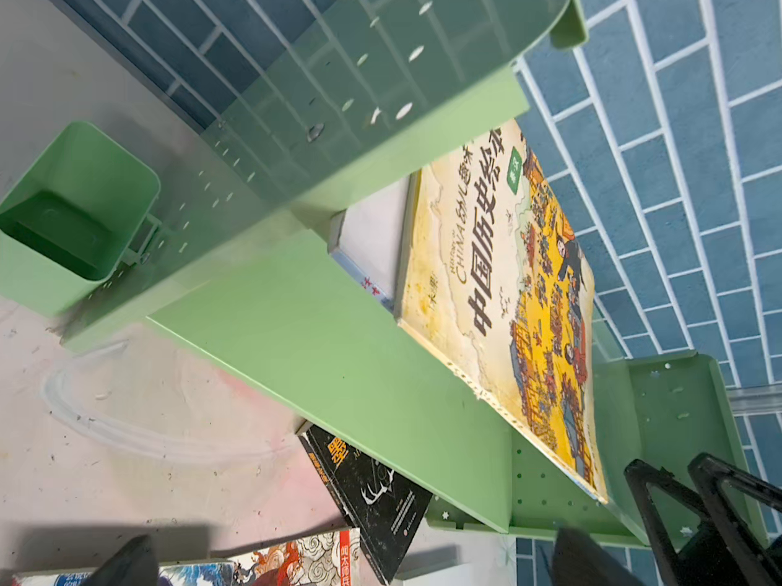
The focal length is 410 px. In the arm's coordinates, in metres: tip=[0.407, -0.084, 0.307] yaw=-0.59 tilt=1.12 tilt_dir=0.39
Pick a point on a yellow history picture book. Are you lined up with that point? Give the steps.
Yellow history picture book: pixel (495, 283)
Going straight down, the gripper lands at: (11, 515)
Offset right in the picture: about 0.125 m
Offset up in the picture: about 0.108 m
Picture right, in the arm's axes = (cos(yaw), sin(yaw)) = (cos(-0.59), sin(-0.59)) = (0.831, -0.556)
Picture up, in the arm's axes = (-sin(yaw), cos(yaw)) = (0.556, 0.831)
Move = offset right * picture right + offset up * picture up = 0.125 * (0.831, -0.556) + 0.108 * (0.556, 0.831) = (0.164, 0.020) m
Goal = tip + move = (0.407, -0.084) + (0.164, 0.020) = (0.571, -0.064) m
Distance to move = sqrt(0.164^2 + 0.020^2) = 0.165 m
Lined up (within 0.02 m)? 0.165 >= 0.02, so no
